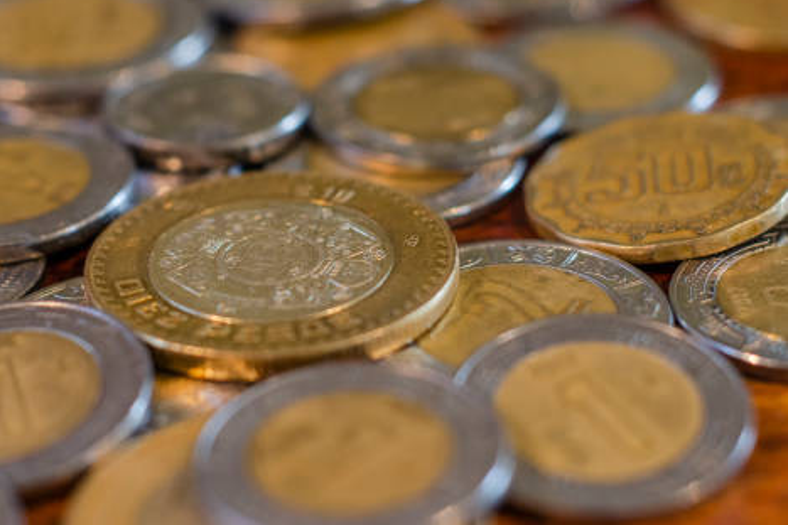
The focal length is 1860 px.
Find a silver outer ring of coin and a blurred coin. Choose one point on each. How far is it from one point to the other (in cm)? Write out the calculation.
Silver outer ring of coin: at (655, 487), depth ≈ 12.4 cm
Blurred coin: at (613, 416), depth ≈ 13.0 cm
Difference across the image ≈ 0.4 cm
Depth difference = 13.0 - 12.4 = 0.6 cm
Distance = √(difference across the image² + depth difference²) = √(0.4² + 0.6²) = 0.7 cm
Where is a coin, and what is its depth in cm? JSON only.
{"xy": [272, 272], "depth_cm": 14.3}
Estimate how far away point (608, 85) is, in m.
0.174
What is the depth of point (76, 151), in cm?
16.4
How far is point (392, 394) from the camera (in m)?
0.129
